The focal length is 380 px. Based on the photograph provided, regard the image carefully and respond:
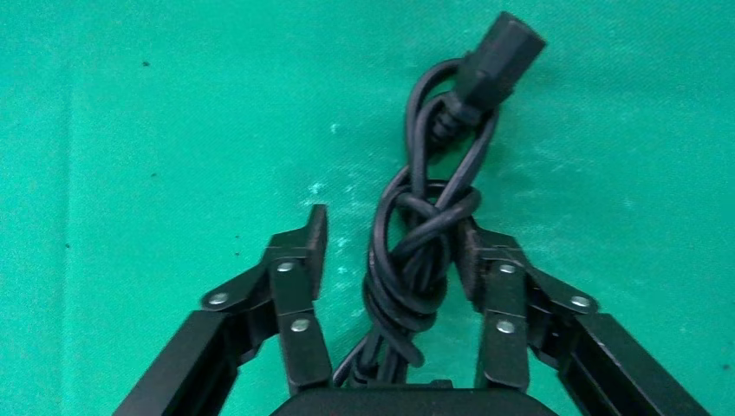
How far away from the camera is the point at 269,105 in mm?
192

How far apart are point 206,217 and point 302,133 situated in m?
0.070

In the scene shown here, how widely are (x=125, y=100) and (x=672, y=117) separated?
0.892 feet

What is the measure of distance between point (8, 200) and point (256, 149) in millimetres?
159

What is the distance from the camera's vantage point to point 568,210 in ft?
0.593

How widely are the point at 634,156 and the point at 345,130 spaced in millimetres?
137

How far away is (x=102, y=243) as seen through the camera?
0.216 meters

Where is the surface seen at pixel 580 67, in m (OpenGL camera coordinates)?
(0.097, 0.067, -0.171)

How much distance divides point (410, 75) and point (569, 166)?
0.087 metres

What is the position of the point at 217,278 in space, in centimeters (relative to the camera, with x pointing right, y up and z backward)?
(-8.3, -3.7, -20.8)

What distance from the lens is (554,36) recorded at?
17.1 cm

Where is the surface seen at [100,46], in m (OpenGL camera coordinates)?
(-0.144, 0.089, -0.201)

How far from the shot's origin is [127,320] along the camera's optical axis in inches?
8.69

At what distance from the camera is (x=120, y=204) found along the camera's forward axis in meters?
0.211

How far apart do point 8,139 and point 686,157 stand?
0.357 m

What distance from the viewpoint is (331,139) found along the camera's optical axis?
0.624 ft

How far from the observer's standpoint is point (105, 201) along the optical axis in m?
0.212

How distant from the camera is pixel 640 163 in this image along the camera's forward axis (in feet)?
0.569
